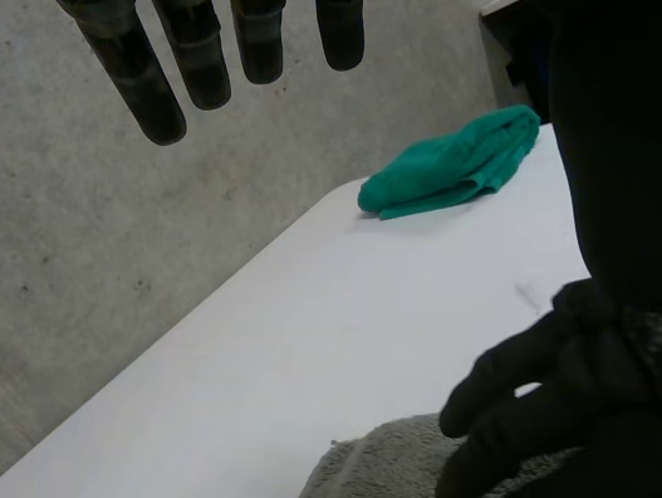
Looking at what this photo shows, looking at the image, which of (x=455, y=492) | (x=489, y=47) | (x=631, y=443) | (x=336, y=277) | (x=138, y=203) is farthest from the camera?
(x=489, y=47)

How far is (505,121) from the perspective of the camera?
592 millimetres

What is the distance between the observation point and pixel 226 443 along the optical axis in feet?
1.266

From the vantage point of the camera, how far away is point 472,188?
0.560 metres

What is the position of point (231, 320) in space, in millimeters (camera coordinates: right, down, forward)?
(-122, 88, 618)

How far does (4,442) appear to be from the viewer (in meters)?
0.555

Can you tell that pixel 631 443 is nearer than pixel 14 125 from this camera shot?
Yes

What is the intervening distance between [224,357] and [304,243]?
0.863 feet

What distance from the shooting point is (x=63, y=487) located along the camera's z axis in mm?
452

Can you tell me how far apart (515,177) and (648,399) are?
488mm

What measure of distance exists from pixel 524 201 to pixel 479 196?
72mm

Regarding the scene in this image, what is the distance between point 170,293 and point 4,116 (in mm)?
295

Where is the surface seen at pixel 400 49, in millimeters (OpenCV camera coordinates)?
(173, -497, 1214)

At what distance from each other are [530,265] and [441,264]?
0.094 metres

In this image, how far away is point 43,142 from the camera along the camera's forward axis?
614mm

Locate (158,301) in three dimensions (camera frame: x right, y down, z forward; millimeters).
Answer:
(-239, 73, 698)

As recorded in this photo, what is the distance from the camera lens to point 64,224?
62.2 centimetres

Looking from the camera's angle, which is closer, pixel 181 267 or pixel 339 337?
pixel 339 337

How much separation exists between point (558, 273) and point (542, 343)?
24.5cm

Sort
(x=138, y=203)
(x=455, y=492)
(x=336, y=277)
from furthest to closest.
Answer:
(x=138, y=203) → (x=336, y=277) → (x=455, y=492)

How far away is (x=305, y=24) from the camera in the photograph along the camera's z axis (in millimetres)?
977

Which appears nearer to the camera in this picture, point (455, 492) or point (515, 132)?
point (455, 492)

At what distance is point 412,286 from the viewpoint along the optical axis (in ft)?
1.525
